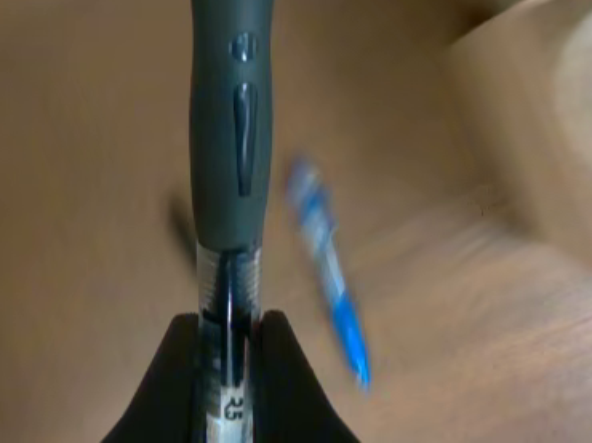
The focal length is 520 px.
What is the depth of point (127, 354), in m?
0.347
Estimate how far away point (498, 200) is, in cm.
30.4
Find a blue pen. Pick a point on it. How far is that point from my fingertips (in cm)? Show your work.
Where the fingertips would meet: pixel (232, 340), depth ~ 9.5 cm
Blue pen: pixel (306, 194), depth ~ 32.1 cm
Ahead = object depth - fingertip depth = 32.1 - 9.5 = 22.6 cm
Right of the fingertips ~ 4.3 cm
Down from the fingertips ~ -1.1 cm
Total distance = sqrt(ahead**2 + right**2 + down**2) = sqrt(22.6**2 + 4.3**2 + (-1.1)**2) = 23.0 cm
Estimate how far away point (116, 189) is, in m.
0.340
